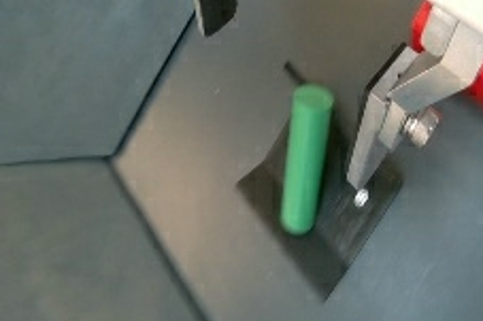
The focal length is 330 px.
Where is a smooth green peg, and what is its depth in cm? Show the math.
Location: (309, 162)
Endpoints: (285, 157), (323, 161)
Apparent span = √((323 - 285)² + (161 - 157)²) = 38 px
Actual span ≈ 3.3 cm
Distance from the camera = focal length × actual span / apparent span = 330 × 3.3 / 38 = 28.7 cm
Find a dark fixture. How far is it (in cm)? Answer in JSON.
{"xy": [341, 247], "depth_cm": 32.0}
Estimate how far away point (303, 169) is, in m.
0.28
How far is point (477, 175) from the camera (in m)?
0.29
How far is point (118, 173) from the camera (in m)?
0.45
